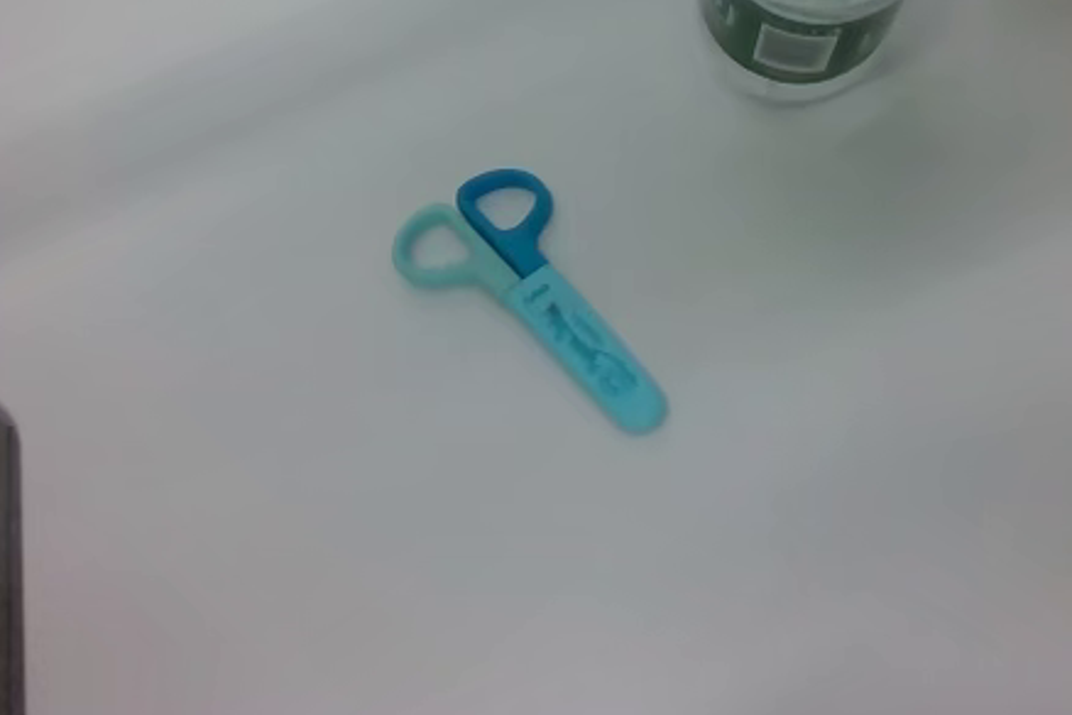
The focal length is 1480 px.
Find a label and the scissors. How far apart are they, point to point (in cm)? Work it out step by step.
Label: at (779, 47), depth ≈ 42.1 cm
Scissors: at (502, 263), depth ≈ 44.3 cm
Difference across the image ≈ 10.2 cm
Depth difference = 44.3 − 42.1 = 2.2 cm
Total distance = √(difference across the image² + depth difference²) = √(10.2² + 2.2²) = 10.4 cm
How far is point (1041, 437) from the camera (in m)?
0.35
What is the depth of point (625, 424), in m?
0.39
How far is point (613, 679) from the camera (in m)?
0.34
